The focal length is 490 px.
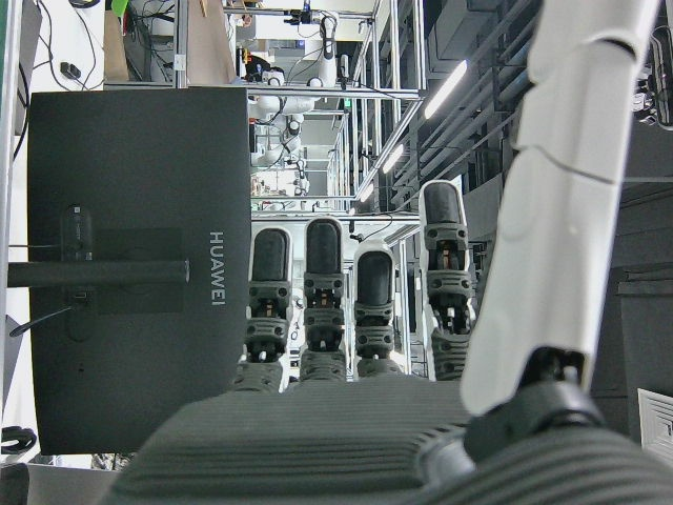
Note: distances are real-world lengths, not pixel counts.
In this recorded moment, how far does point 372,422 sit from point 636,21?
94mm

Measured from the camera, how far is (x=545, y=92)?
0.098 metres

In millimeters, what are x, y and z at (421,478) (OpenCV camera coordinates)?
(15, 41, 90)

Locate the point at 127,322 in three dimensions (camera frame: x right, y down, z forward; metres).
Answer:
(-0.301, 0.096, 0.699)

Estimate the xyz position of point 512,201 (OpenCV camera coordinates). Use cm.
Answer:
(3.4, -1.1, 9.6)

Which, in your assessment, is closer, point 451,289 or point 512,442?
point 512,442

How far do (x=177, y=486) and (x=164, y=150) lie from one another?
26.97 inches

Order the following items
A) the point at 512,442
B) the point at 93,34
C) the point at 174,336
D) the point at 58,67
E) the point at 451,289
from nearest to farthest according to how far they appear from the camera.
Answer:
the point at 512,442, the point at 451,289, the point at 174,336, the point at 58,67, the point at 93,34

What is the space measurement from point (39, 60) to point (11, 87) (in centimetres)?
74.3

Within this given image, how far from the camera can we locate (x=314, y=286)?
0.218m

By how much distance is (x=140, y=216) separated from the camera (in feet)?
2.306

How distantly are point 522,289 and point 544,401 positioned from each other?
0.78 inches

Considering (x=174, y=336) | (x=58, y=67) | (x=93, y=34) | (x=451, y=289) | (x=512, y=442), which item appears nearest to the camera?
(x=512, y=442)

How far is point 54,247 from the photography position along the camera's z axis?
2.271 ft

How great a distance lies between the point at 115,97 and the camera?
2.326 feet

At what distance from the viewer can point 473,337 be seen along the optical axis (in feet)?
0.329

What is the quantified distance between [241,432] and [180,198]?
2.139 feet

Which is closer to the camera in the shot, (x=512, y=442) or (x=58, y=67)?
(x=512, y=442)

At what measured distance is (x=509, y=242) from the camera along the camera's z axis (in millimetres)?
94

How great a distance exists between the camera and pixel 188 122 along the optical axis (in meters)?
0.713

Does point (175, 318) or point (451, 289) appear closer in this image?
point (451, 289)

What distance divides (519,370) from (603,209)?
0.106ft

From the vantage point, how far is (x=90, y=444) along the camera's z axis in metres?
0.696
